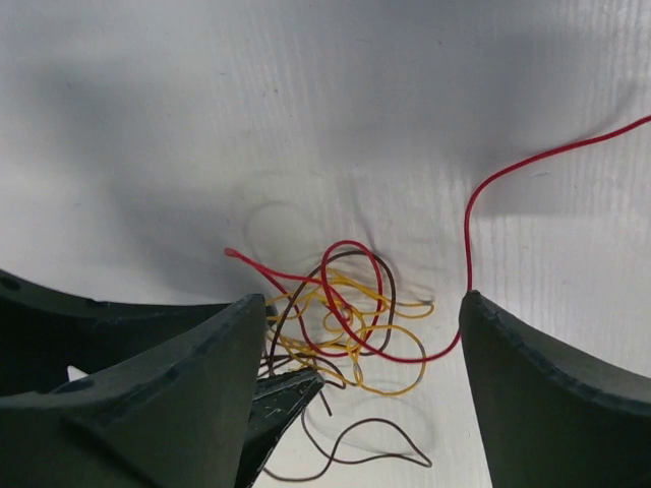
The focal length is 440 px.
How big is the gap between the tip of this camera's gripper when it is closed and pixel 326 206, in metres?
0.055

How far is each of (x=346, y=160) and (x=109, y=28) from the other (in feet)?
0.359

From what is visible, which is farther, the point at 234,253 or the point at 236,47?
the point at 234,253

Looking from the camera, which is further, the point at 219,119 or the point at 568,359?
the point at 219,119

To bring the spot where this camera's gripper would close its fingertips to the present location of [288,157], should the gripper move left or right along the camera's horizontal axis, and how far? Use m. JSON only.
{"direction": "left", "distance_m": 0.028}

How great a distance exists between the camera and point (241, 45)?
0.167 metres

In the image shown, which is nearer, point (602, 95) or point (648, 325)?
point (602, 95)

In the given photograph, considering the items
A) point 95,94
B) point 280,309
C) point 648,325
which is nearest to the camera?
point 648,325

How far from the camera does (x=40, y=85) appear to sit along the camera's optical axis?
0.697 ft

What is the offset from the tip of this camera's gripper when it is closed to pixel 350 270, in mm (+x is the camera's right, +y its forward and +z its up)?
(-1, 55, 5)

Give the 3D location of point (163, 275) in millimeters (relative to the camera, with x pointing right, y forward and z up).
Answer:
(-90, 252, -17)

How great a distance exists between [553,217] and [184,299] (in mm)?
198

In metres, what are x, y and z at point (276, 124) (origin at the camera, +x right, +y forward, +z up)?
(-0.020, 0.179, 0.048)

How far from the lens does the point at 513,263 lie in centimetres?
17.2

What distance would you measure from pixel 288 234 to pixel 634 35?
0.149 meters

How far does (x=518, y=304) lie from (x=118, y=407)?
163 millimetres

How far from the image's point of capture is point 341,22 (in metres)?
0.149

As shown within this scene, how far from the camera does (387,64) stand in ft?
0.494

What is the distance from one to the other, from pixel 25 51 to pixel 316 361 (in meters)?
0.201

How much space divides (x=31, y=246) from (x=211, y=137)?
0.533 feet

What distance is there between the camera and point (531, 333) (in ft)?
0.321

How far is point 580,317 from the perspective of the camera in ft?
0.570

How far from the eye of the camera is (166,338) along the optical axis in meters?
0.208

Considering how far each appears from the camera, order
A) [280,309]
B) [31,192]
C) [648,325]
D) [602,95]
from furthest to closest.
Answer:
[31,192]
[280,309]
[648,325]
[602,95]

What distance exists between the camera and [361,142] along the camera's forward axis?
0.169m

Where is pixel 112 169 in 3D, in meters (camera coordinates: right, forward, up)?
(-0.104, 0.224, 0.037)

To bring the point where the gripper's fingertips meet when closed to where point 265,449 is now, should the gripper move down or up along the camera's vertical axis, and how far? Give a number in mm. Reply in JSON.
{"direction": "down", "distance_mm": 72}
